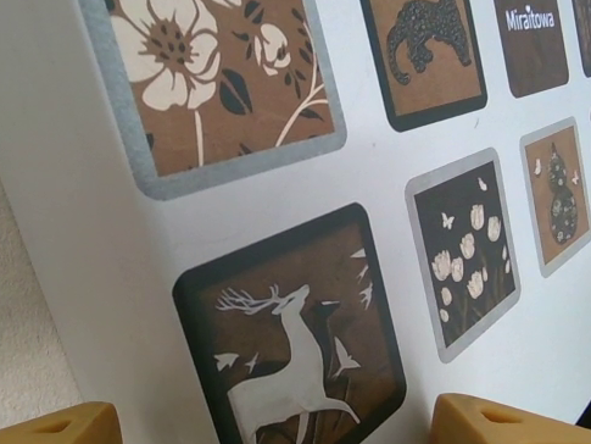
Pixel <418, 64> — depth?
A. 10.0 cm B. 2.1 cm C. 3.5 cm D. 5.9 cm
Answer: A. 10.0 cm
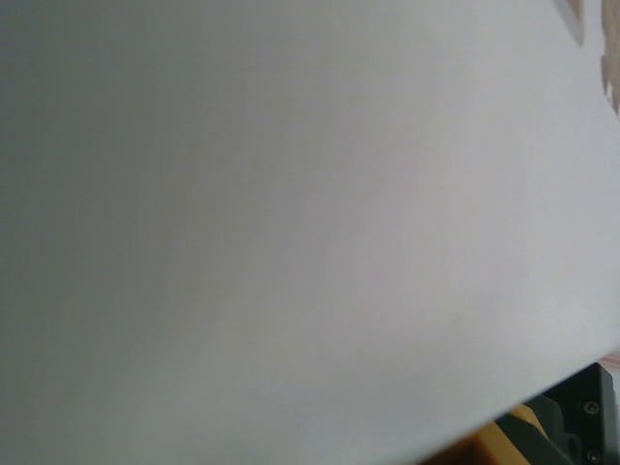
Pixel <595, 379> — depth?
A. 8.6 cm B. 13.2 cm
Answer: B. 13.2 cm
